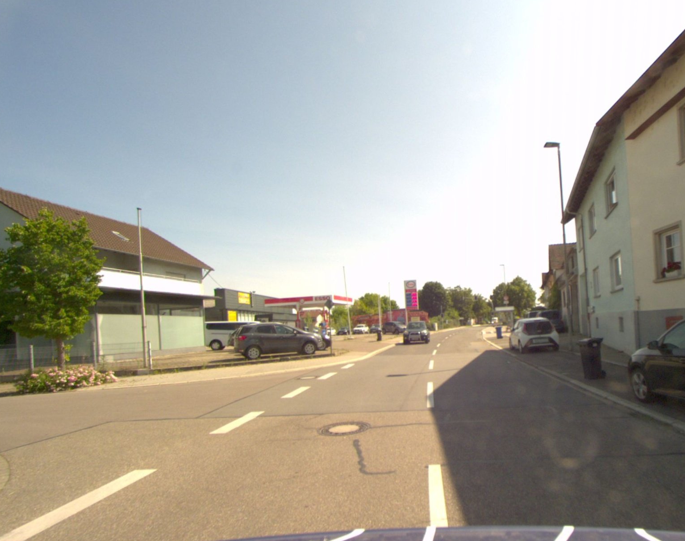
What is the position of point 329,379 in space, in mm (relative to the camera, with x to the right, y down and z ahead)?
(-316, 3422, 12739)

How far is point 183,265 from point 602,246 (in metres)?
29.3

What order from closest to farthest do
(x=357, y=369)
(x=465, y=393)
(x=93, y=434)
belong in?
1. (x=93, y=434)
2. (x=465, y=393)
3. (x=357, y=369)

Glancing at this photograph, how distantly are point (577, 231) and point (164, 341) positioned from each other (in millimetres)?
24976

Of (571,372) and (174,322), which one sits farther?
(174,322)

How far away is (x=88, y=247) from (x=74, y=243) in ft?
1.33

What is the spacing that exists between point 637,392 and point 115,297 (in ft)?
78.0

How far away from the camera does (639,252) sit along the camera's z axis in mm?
10366

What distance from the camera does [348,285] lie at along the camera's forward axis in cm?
4074

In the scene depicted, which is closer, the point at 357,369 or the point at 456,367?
the point at 456,367

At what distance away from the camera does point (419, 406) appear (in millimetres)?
7699

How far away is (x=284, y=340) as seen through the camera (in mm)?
19669

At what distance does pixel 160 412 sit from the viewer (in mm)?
9332

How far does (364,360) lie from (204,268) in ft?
68.5

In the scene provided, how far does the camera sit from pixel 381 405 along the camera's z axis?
8065mm

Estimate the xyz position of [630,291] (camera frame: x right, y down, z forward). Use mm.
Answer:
(8838, 568, 10940)

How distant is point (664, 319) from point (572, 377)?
290cm

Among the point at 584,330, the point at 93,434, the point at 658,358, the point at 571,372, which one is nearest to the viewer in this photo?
the point at 658,358

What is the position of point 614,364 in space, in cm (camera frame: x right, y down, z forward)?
(823, 280, 1065)

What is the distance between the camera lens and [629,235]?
431 inches

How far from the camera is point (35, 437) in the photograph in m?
7.98

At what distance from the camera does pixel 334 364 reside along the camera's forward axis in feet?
57.5

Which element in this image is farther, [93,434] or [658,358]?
[93,434]
